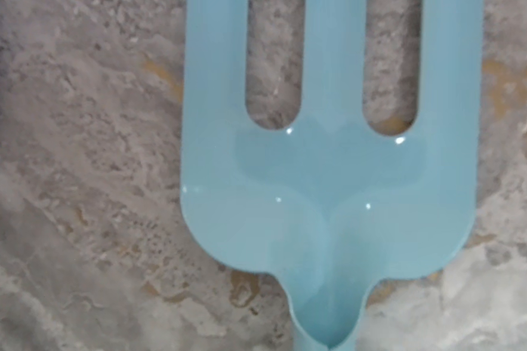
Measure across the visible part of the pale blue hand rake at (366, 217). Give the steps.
Actual span ≈ 6.4 cm
Edges: (183, 215), (472, 219)
Span in the image = √((472 - 183)² + (219 - 215)²) = 289 px
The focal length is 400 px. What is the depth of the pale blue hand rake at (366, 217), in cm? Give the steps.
Depth = focal length · actual span / span in the image = 400 · 6.4 / 289 = 8.9 cm
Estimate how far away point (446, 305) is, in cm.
9.5
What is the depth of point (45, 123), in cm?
9.1
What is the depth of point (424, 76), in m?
0.089
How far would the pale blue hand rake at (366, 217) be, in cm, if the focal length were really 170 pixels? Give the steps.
Depth = focal length · actual span / span in the image = 170 · 6.4 / 289 = 3.8 cm
